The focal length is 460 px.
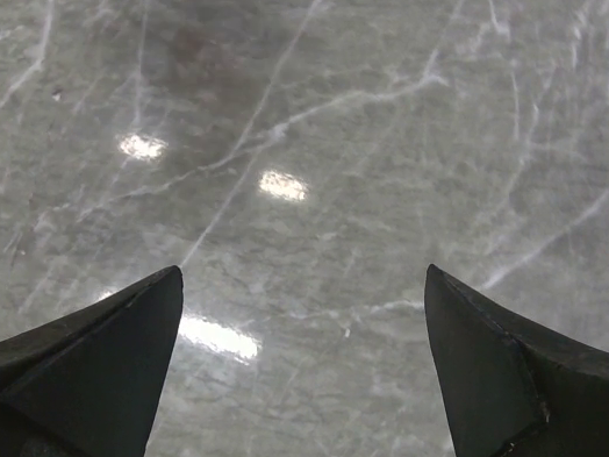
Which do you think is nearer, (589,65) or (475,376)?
(475,376)

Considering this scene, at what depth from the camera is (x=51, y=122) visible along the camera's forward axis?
45.6 centimetres

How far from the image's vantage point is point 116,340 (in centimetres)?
10.3

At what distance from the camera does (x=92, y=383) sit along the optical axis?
0.305ft

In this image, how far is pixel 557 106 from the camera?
0.360 metres

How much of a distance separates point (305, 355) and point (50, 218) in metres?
0.283

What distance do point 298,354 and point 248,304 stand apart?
6.2 centimetres

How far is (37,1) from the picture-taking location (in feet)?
1.526

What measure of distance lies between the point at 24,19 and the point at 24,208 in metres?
0.195

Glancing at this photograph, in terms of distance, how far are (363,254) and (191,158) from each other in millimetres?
180

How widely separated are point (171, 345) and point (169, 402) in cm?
31.8

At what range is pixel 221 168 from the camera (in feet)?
1.368

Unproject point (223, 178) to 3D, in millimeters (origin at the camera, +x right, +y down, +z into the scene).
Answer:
(-73, -45, 416)

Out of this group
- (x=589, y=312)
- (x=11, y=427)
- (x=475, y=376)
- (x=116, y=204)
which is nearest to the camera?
(x=11, y=427)

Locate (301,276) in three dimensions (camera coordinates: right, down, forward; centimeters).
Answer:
(-0.2, 4.1, 39.8)

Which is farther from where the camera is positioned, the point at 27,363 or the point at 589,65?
the point at 589,65

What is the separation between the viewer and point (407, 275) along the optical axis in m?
0.380

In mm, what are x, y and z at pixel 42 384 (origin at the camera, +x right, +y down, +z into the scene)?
(-44, 26, 77)

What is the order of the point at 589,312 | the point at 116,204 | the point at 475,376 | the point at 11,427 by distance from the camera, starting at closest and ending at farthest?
the point at 11,427, the point at 475,376, the point at 589,312, the point at 116,204

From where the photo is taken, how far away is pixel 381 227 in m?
0.385

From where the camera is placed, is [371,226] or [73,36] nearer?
[371,226]

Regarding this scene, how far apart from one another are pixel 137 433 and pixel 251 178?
31.1cm

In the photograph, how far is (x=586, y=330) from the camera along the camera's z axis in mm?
350
